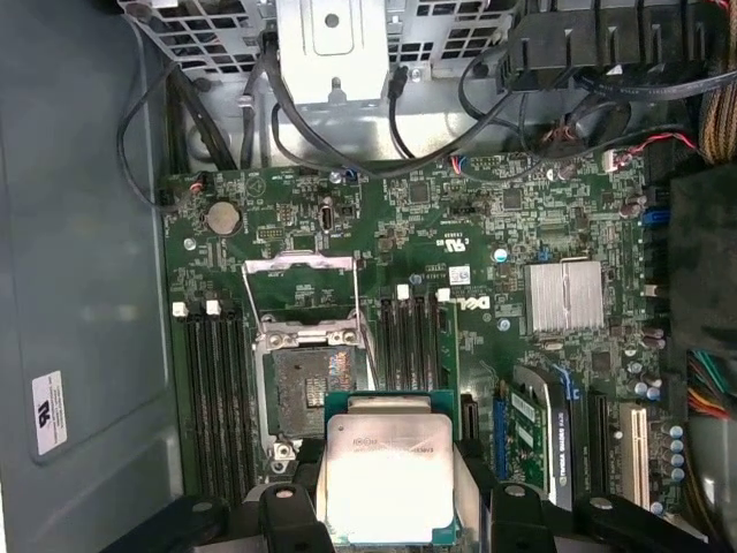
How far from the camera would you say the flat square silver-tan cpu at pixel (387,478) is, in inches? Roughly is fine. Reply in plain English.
Roughly 6 inches from the viewpoint.
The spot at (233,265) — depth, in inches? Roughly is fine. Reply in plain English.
About 11 inches.
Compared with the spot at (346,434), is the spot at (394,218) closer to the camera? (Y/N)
N
